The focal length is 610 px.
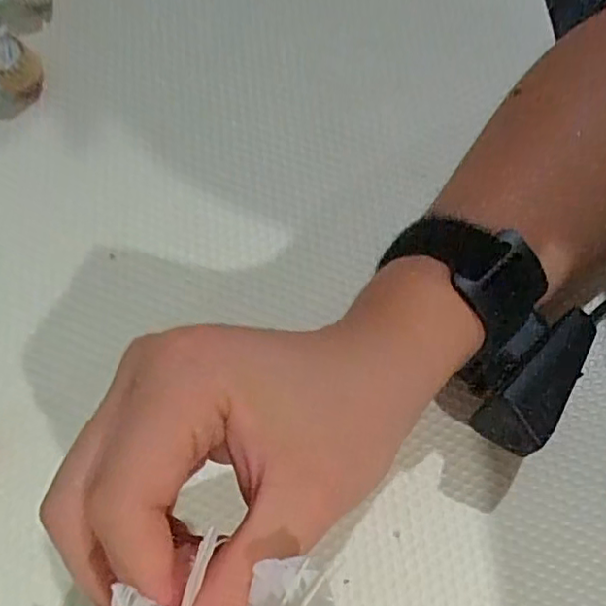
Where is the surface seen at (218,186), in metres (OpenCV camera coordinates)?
(-0.045, -0.062, 0.361)

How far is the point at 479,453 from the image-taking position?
11.17 inches

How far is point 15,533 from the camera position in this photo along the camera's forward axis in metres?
0.281

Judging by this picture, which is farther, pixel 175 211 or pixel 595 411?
pixel 175 211

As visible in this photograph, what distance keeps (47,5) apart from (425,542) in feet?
1.231

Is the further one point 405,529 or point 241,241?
point 241,241

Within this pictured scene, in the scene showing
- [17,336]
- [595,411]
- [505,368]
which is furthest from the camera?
[17,336]

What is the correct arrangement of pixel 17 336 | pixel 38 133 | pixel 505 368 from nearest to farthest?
pixel 505 368 → pixel 17 336 → pixel 38 133

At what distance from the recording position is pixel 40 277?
0.344 m

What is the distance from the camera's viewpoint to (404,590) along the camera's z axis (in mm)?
257

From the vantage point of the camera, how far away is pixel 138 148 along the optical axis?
0.375 meters

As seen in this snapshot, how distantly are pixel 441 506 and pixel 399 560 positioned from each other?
0.032 m

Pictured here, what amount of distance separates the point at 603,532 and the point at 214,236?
25.0 centimetres

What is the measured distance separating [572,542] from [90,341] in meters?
0.257

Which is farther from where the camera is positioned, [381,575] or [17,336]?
[17,336]

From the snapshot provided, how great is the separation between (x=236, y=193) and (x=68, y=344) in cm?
12.1

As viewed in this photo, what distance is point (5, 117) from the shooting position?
0.382 metres

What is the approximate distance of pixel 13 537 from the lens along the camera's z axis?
281 millimetres

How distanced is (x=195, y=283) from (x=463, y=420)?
15.7cm

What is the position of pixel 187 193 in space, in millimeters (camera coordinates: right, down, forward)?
(-62, -58, 361)

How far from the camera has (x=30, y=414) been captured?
30.6cm

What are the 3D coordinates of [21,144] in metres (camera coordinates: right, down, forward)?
(-0.154, -0.085, 0.376)

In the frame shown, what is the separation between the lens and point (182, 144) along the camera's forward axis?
0.374 metres
